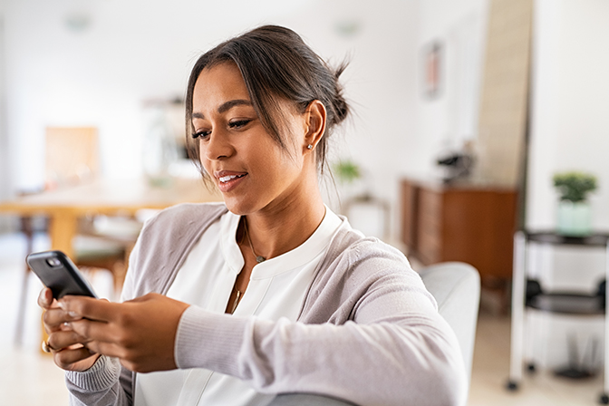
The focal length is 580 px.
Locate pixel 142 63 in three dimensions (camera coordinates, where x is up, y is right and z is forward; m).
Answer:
(1.74, -2.02, 7.25)

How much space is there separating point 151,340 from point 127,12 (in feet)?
24.2

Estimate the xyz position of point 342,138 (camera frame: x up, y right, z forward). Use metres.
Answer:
(0.15, 0.08, 1.30)

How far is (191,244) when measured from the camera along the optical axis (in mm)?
1123

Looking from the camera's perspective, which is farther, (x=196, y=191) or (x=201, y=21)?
(x=201, y=21)

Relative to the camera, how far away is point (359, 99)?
234 inches

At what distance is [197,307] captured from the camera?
69 cm

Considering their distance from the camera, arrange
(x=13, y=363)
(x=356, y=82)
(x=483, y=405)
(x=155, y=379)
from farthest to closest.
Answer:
1. (x=13, y=363)
2. (x=483, y=405)
3. (x=356, y=82)
4. (x=155, y=379)

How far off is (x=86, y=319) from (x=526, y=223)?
10.4 feet

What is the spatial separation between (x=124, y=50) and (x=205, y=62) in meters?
6.81

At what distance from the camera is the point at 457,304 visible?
1.07 m

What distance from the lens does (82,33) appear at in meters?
7.27

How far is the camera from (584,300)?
2707mm

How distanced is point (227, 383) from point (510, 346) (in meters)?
2.71

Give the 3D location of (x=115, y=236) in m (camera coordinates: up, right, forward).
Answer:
(-0.21, -1.18, 3.61)

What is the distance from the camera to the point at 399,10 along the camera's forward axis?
23.3 ft

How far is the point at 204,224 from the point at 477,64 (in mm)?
4461

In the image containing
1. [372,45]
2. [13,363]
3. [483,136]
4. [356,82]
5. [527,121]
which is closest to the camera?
[356,82]

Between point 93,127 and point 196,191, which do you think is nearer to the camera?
point 196,191

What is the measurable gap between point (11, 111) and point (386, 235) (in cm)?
492

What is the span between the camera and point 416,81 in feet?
23.4

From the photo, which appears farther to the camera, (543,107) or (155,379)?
(543,107)

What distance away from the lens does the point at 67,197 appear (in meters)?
3.34
